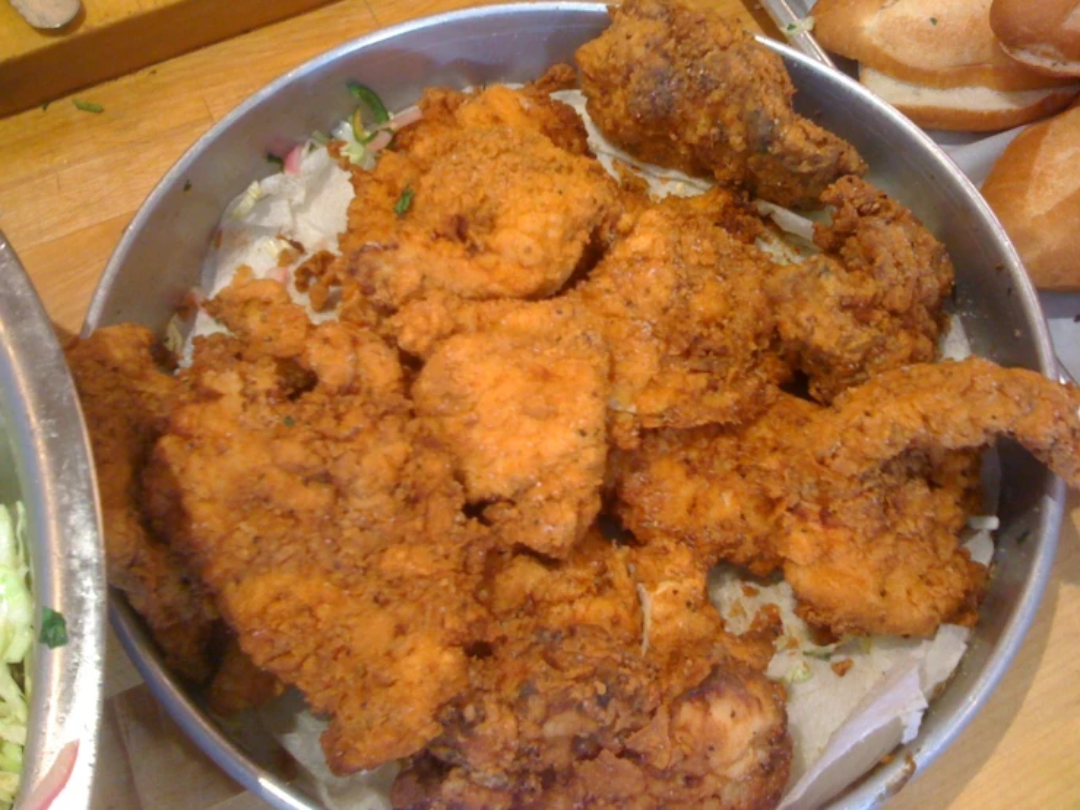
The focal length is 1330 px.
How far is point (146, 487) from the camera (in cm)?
42.9
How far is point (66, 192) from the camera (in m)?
0.57
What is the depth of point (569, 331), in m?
0.46
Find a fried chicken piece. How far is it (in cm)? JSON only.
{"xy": [323, 524], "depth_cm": 43.1}
